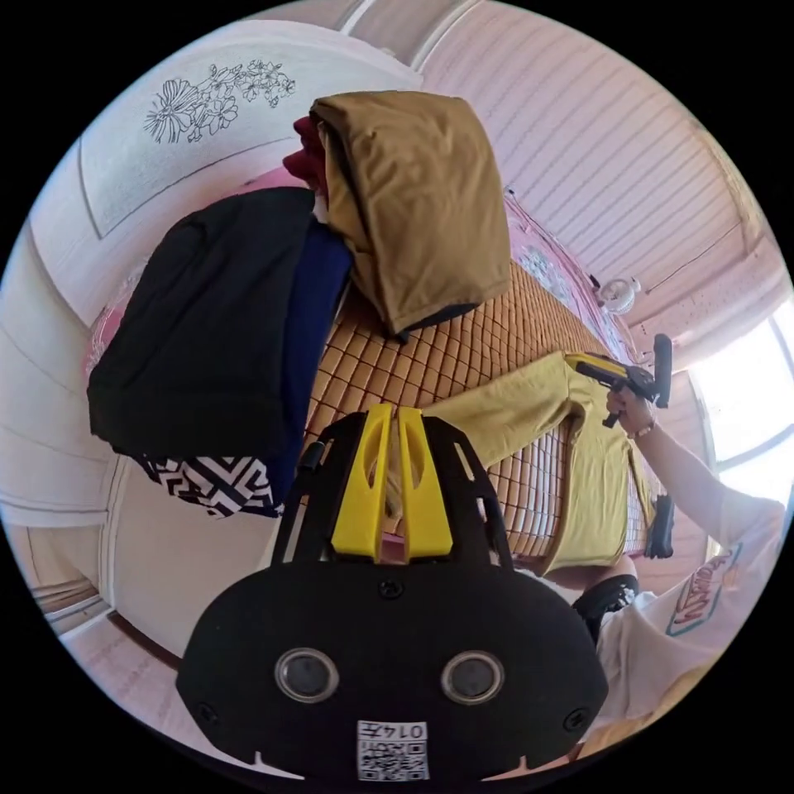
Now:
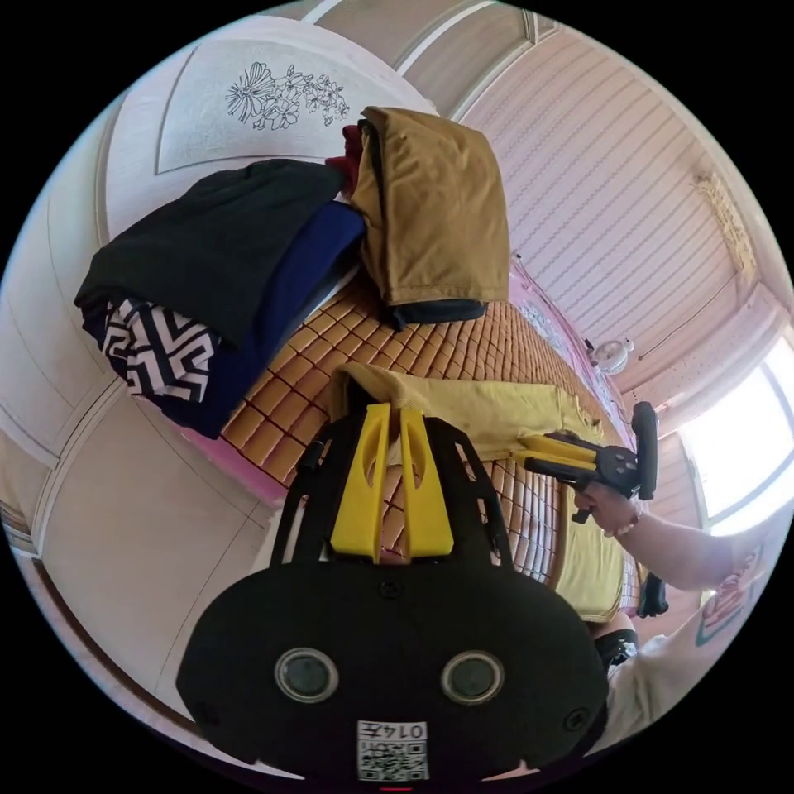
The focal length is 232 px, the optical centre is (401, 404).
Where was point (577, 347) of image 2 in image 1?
[583, 288]
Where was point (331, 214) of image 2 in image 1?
[313, 257]
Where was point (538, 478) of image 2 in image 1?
[544, 453]
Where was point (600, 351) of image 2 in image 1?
[606, 290]
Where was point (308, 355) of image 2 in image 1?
[328, 400]
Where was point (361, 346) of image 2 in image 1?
[373, 374]
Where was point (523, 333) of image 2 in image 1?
[526, 294]
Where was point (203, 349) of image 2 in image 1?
[259, 471]
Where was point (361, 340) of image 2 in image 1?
[370, 366]
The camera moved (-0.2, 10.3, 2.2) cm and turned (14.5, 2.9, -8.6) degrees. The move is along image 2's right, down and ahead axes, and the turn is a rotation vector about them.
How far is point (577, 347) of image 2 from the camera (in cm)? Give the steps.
In image 1: (583, 288)
Lens distortion: too large to triangulate
Depth ≈ 107.3 cm
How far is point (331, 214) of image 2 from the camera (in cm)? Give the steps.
In image 1: (313, 257)
Lens distortion: too large to triangulate
Depth ≈ 19.4 cm
